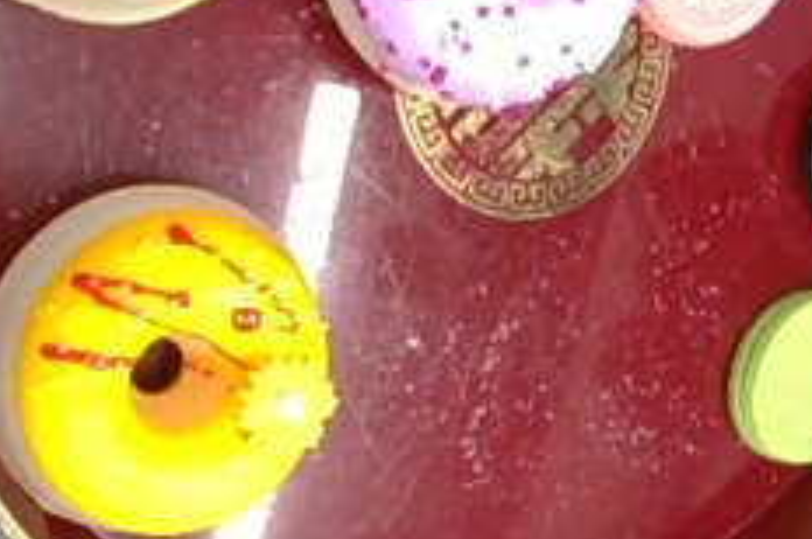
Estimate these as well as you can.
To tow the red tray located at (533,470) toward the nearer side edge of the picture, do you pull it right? Yes.
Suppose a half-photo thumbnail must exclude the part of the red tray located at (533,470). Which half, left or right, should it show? Left.
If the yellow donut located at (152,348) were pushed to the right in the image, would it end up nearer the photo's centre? Yes.
